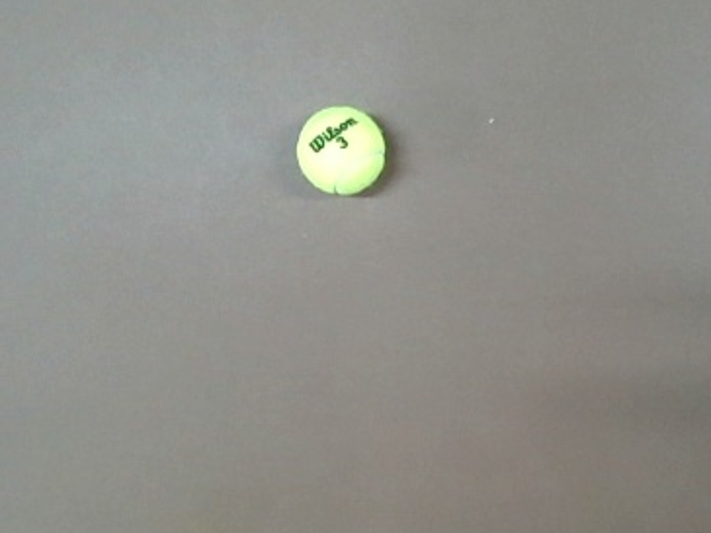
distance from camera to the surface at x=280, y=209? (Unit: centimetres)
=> 66.1 centimetres.
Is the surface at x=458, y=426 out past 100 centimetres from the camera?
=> Nope.
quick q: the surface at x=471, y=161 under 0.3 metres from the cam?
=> Nope.
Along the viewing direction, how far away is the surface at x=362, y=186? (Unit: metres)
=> 0.613 metres.
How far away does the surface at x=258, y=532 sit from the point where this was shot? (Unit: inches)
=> 27.2 inches.
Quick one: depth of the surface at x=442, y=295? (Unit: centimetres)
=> 64.7 centimetres.
